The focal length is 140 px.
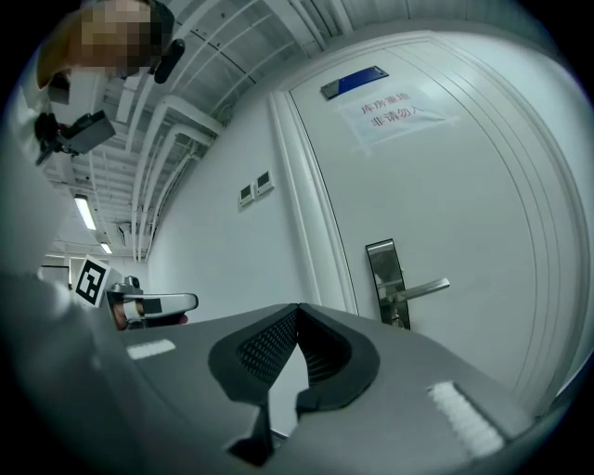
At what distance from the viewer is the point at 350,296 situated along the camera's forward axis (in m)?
0.343

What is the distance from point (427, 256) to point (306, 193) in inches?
14.47

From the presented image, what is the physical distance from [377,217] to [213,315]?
3.111ft

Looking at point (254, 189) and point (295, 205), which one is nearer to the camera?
point (295, 205)

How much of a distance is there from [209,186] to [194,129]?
20.16 inches

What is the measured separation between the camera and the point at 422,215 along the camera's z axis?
0.267m

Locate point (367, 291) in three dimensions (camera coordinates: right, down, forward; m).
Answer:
(0.178, 0.144, 0.325)

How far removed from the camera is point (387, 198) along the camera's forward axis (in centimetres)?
31.5

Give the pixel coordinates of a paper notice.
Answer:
(395, 109)

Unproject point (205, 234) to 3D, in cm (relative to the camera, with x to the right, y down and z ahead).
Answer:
(-57.0, -0.9, 77.6)

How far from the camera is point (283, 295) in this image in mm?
450

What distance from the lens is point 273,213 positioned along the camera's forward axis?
500 mm

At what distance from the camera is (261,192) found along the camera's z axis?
53.2 cm

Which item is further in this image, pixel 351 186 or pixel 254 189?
pixel 254 189

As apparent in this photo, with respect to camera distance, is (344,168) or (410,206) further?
(344,168)

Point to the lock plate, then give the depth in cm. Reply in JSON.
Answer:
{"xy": [384, 278], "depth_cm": 30.0}

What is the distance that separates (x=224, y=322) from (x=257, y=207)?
52.1 centimetres

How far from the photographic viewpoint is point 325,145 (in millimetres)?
415

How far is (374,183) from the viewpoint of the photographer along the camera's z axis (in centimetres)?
33.3
